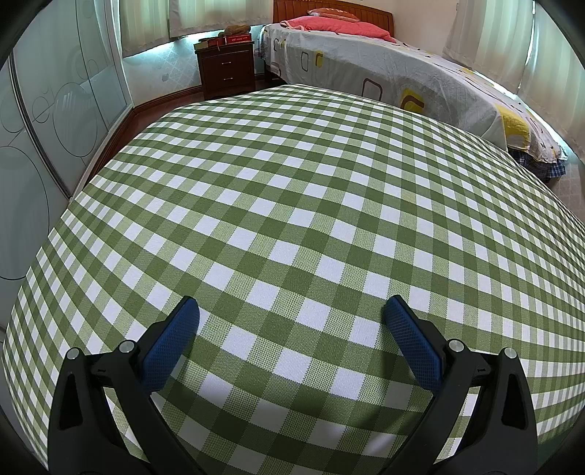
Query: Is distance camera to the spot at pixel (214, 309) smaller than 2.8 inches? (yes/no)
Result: no
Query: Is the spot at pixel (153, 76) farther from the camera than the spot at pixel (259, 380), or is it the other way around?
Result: the spot at pixel (153, 76)
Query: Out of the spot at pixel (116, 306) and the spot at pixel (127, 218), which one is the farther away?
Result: the spot at pixel (127, 218)
